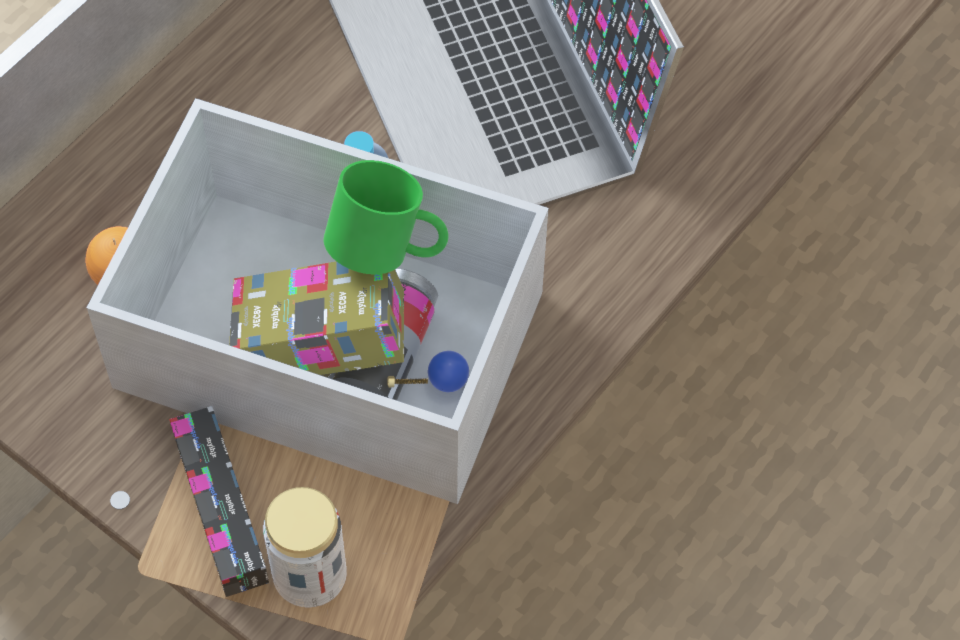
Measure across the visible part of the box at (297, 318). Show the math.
True span ≈ 17.1 cm
Opposite edges: (231, 318), (403, 318)
Span in pixels = 403 − 231 = 172 px
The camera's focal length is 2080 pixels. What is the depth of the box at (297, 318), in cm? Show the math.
Depth = focal length × true span / span in pixels = 2080 × 17.1 / 172 = 206.8 cm
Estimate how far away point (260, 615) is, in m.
2.030
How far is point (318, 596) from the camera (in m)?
2.007
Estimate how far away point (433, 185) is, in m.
2.081
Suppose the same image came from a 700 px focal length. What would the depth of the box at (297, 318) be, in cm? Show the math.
Depth = focal length × true span / span in pixels = 700 × 17.1 / 172 = 69.6 cm
